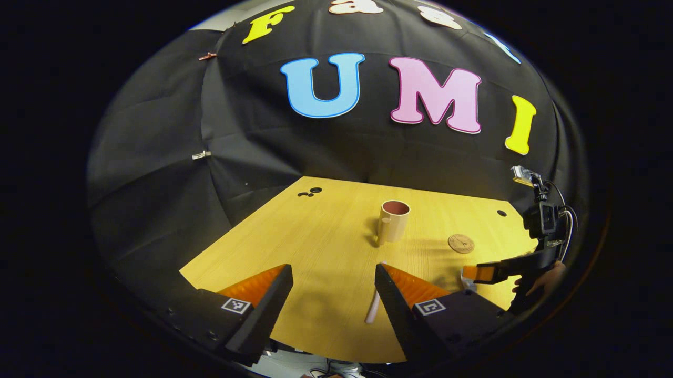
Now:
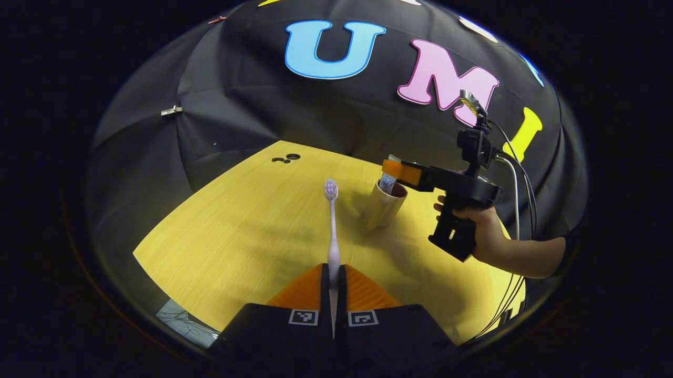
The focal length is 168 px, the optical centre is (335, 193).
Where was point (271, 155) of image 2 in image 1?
[297, 191]
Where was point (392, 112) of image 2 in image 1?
[392, 136]
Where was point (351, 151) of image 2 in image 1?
[366, 179]
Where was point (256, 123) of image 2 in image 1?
[279, 163]
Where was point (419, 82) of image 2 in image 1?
[407, 103]
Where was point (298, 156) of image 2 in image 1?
[320, 189]
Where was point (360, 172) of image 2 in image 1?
[375, 196]
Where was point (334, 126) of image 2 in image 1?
[346, 158]
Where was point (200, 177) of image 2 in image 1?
[237, 213]
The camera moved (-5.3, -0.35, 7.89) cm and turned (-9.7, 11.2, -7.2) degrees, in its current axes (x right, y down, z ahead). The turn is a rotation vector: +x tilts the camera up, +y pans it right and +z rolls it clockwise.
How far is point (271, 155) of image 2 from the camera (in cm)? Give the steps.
Same point in image 1: (297, 191)
Lens distortion: too large to triangulate
Estimated depth ≈ 58.7 cm
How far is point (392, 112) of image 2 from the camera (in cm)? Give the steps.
Same point in image 1: (392, 136)
Lens distortion: too large to triangulate
Estimated depth ≈ 47.6 cm
